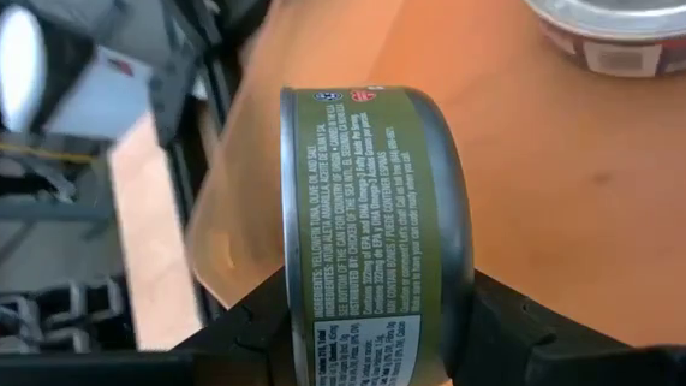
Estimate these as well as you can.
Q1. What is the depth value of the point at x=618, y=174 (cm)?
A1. The camera is 14.1cm from the point at x=618, y=174.

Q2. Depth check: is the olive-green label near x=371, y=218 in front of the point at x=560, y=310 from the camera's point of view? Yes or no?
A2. yes

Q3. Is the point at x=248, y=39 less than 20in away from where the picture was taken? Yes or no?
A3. yes

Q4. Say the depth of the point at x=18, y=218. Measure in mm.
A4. It's 1672mm away.

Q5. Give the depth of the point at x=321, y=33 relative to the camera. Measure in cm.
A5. I'd say 21.0cm.

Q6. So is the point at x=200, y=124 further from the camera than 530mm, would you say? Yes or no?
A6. no

